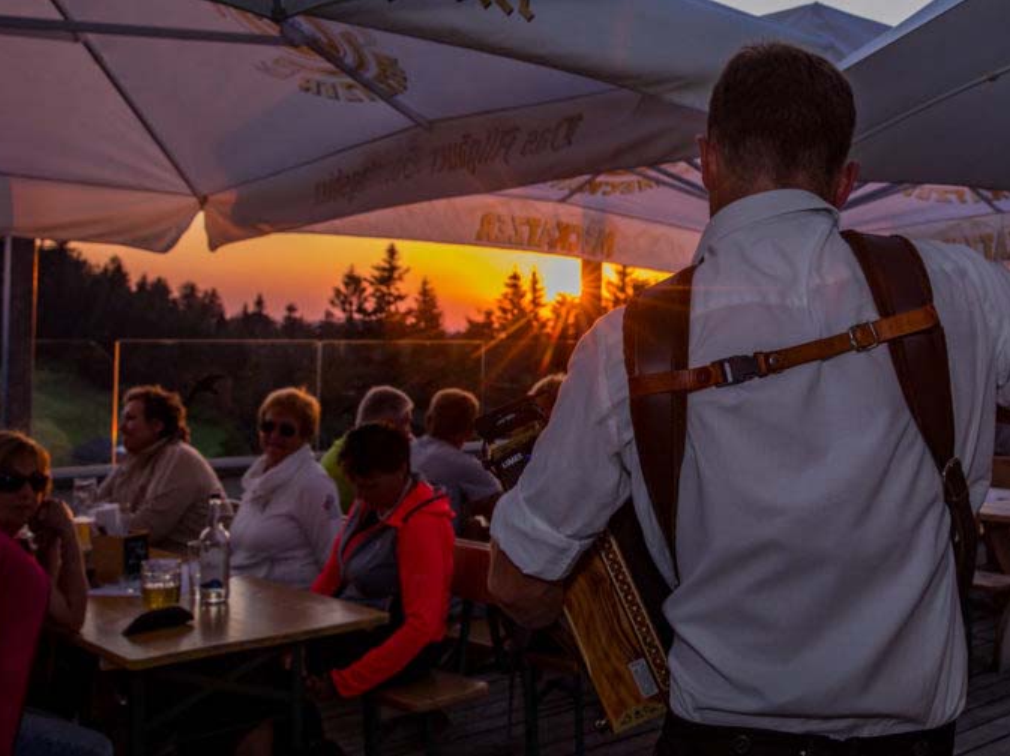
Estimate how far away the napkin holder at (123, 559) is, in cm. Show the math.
Opposite edges: (88, 556), (148, 555)
Physical size: about 23.0 cm
Size in the image = sqrt((148 - 88)^2 + (556 - 555)^2) = 60 px
Focal length: about 1180 px
Depth = focal length * physical size / size in the image = 1180 * 23.0 / 60 = 452.3 cm
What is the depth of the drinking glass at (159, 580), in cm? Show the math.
Opposite edges: (161, 557), (161, 608)
Physical size: about 16.7 cm
Size in the image = 608 - 557 = 51 px
Depth = focal length * physical size / size in the image = 1180 * 16.7 / 51 = 386.4 cm
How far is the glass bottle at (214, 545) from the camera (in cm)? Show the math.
Opposite edges: (213, 498), (212, 606)
Physical size: about 36.2 cm
Size in the image = sqrt((213 - 212)^2 + (606 - 498)^2) = 108 px
Depth = focal length * physical size / size in the image = 1180 * 36.2 / 108 = 395.5 cm
